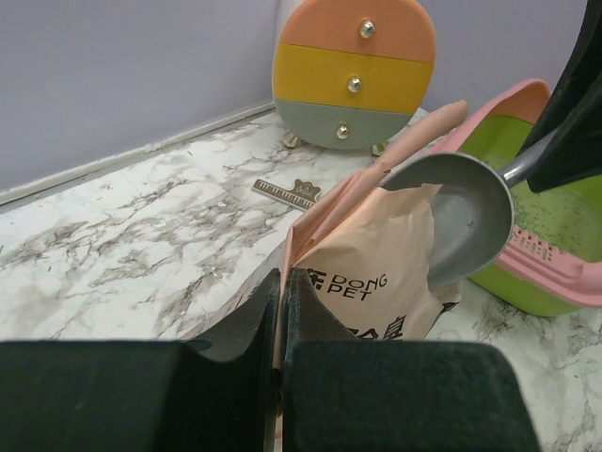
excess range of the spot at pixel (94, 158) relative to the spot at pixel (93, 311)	156 millimetres
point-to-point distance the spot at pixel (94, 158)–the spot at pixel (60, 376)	600 millimetres
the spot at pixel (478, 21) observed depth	665 millimetres
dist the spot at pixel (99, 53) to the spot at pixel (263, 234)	310 millimetres
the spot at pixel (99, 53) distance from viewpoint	462 millimetres
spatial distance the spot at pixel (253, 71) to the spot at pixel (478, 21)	420 millimetres
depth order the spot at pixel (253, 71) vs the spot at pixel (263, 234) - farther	the spot at pixel (253, 71)
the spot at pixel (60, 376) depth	31 millimetres
